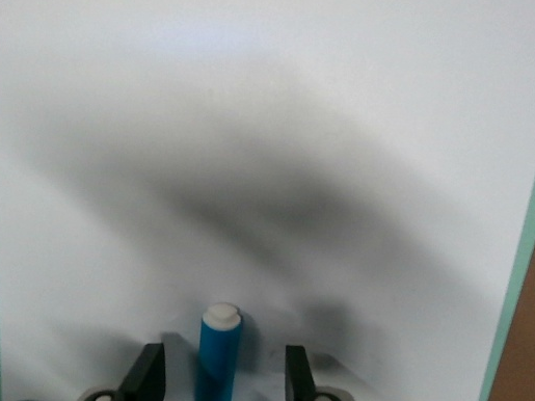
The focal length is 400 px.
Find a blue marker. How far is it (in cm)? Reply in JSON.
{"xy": [222, 319], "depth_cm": 16.0}
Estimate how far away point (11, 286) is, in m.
0.173
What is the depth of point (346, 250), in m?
0.160
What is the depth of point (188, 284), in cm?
16.7
